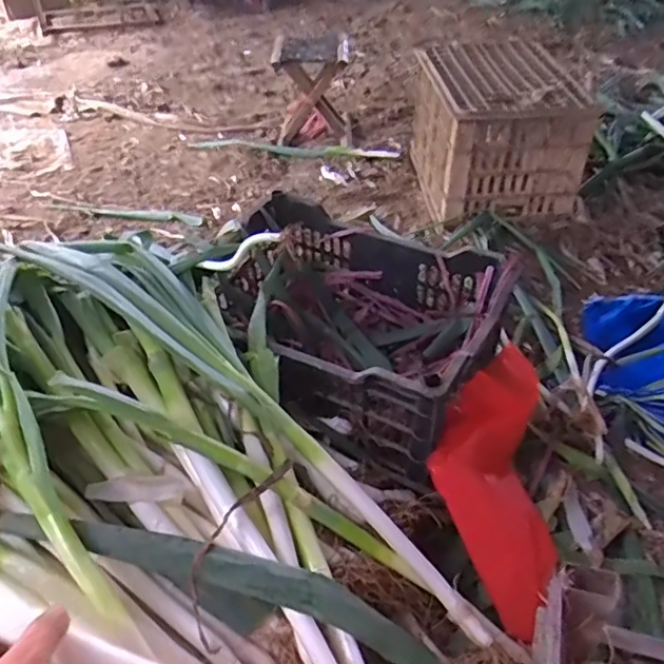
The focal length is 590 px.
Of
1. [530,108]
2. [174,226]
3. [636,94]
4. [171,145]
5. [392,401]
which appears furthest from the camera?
[636,94]

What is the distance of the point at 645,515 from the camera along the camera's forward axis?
0.85m

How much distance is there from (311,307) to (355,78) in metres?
1.50

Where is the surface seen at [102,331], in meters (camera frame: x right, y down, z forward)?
(-0.295, -0.001, 0.757)

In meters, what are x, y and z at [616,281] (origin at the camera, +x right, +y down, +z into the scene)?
(0.635, -0.112, 1.315)

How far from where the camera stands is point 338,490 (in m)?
0.68

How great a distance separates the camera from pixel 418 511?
0.75 metres

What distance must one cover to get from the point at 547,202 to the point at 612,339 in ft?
1.38

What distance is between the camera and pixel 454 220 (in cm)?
144.3

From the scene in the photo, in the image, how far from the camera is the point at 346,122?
199.0cm

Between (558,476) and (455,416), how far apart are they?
0.646ft

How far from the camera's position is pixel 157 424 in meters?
0.61

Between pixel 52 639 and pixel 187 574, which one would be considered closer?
pixel 52 639

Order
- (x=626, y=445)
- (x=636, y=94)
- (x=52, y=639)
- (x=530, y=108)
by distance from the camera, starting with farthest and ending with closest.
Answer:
(x=636, y=94) → (x=530, y=108) → (x=626, y=445) → (x=52, y=639)

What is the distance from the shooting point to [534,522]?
81.0 centimetres

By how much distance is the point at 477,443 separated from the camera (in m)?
0.80

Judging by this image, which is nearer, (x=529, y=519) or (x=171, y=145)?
(x=529, y=519)

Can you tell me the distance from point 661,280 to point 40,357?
48.58 inches

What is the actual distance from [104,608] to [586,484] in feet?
2.29

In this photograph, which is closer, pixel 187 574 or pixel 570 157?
pixel 187 574

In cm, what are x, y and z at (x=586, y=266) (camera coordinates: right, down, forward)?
(58.0, -15.0, 133.9)

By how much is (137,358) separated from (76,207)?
40.81 inches

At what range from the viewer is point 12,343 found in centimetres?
67.6
